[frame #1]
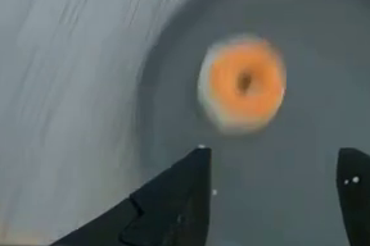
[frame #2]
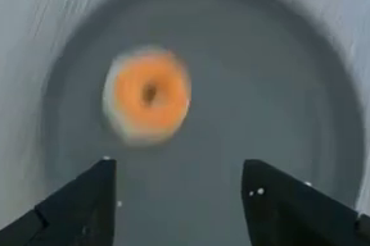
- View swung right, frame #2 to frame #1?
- No
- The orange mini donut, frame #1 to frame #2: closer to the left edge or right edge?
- Left edge
